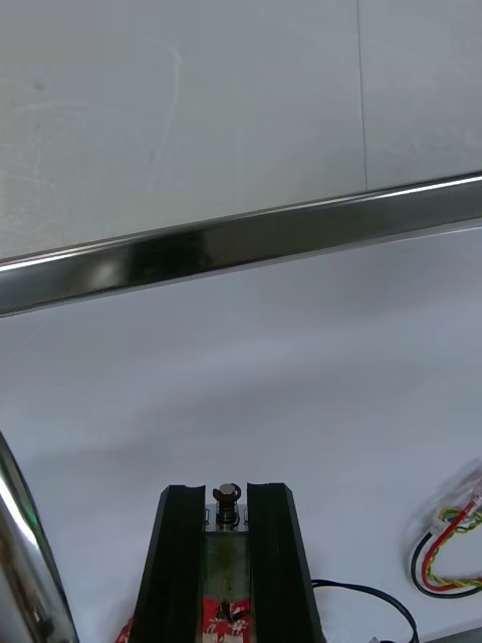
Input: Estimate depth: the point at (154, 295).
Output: It's about 4.8 inches away.
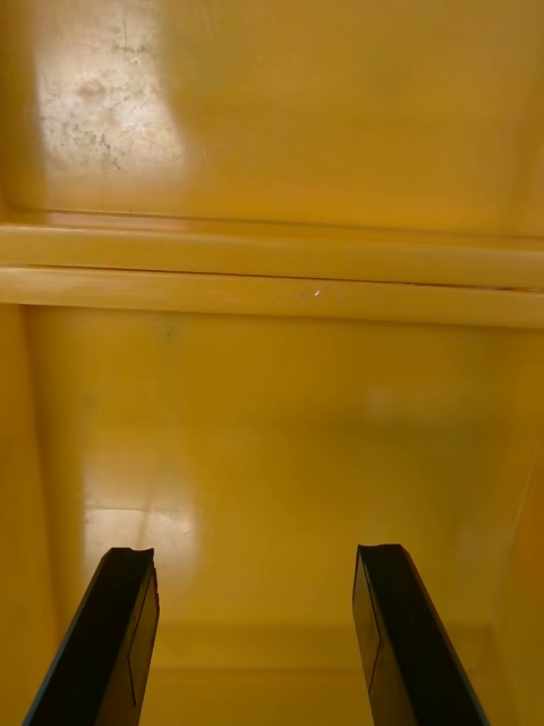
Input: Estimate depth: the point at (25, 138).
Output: It's about 8.5 inches away.
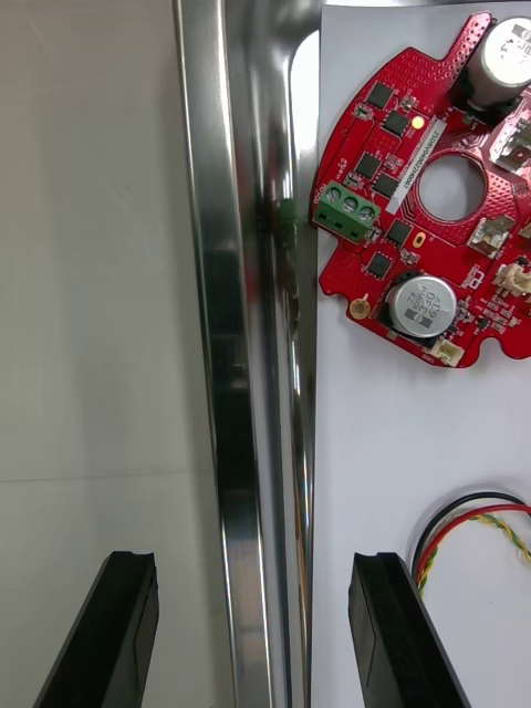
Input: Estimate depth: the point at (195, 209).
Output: It's about 3.9 inches away.
